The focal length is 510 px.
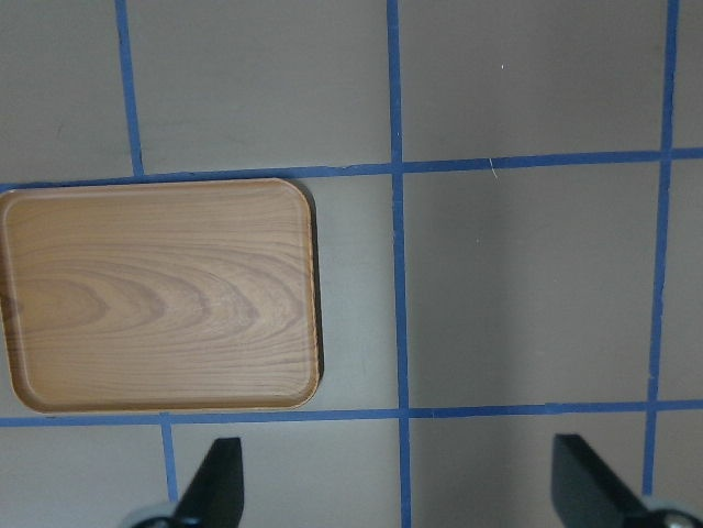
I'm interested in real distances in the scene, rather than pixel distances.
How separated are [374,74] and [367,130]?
0.162ft

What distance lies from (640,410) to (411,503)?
0.809ft

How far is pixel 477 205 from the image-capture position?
47.5 cm

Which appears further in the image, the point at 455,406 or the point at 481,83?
the point at 455,406

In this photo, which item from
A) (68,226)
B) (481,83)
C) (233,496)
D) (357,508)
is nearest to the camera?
(233,496)

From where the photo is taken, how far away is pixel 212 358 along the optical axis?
0.51 metres

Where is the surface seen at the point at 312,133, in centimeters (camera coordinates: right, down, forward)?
(-3.9, -12.2, 47.0)

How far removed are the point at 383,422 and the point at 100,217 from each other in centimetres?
34.2

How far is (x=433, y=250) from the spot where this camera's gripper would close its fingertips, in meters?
0.34

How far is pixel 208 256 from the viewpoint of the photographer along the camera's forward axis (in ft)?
1.61

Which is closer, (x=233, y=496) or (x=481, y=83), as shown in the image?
(x=233, y=496)

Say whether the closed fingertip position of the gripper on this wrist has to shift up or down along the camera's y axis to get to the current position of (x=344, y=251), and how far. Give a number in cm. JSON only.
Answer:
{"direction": "up", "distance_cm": 7.1}

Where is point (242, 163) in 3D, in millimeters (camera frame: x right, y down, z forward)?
(-105, -96, 477)

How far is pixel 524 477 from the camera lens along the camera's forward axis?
0.52m

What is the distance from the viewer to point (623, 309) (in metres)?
0.48

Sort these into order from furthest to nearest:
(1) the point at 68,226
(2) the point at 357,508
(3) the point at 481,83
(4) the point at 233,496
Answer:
(2) the point at 357,508, (1) the point at 68,226, (3) the point at 481,83, (4) the point at 233,496

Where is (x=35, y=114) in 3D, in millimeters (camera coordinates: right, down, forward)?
(-300, -142, 477)

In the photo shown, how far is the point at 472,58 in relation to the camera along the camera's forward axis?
1.490 ft

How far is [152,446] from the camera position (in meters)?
0.53

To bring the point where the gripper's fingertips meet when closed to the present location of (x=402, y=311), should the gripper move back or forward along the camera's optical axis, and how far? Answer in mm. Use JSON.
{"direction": "forward", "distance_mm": 333}

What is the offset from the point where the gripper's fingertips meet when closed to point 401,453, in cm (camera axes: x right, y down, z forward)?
(3.5, 13.3, 35.6)

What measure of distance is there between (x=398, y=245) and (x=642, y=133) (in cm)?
24.1

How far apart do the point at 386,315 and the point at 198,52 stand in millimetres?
299

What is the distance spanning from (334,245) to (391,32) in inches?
7.81

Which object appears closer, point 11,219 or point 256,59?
point 256,59

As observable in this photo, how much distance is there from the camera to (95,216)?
19.26 inches

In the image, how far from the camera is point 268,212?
0.48m
